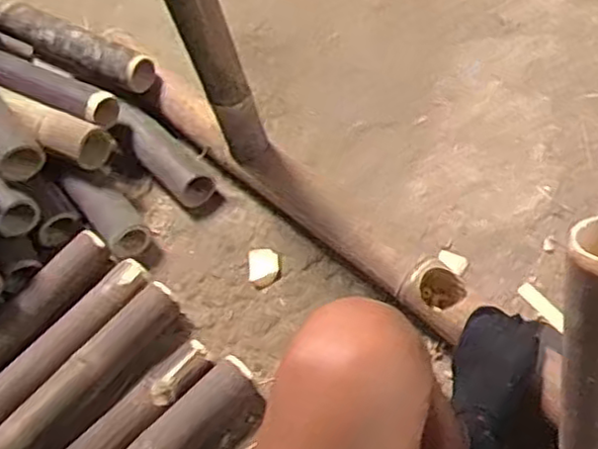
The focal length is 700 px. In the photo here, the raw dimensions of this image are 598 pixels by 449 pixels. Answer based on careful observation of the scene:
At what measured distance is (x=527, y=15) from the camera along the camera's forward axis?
1.339 metres

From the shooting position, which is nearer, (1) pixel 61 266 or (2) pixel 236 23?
(1) pixel 61 266

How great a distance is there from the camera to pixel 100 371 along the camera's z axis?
94.0cm

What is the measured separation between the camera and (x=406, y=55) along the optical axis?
1317mm

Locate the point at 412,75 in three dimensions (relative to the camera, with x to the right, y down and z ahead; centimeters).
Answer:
(21.0, -27.2, 127.9)

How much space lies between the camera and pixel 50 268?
3.426 ft

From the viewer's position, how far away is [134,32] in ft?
4.930

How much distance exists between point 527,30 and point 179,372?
90.7 centimetres

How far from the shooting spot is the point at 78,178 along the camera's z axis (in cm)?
111.1

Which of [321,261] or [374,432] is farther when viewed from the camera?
[321,261]

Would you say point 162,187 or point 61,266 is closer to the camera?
point 61,266

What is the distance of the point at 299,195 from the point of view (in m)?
1.063

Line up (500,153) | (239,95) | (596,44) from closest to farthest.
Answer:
(239,95)
(500,153)
(596,44)

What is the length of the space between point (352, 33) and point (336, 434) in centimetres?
107.4

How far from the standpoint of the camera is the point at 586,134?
1.128 meters

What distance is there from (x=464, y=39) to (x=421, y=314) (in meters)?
0.637

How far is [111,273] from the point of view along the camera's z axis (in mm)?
1035

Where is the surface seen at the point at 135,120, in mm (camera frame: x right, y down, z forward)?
(-261, -169, 1191)

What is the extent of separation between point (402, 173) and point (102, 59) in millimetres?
525

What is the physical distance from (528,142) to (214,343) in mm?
603

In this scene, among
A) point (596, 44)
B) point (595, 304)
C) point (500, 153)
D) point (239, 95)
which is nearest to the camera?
point (595, 304)

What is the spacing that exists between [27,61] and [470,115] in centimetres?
79.5

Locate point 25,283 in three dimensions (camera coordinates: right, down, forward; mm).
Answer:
(-376, 83, 1026)
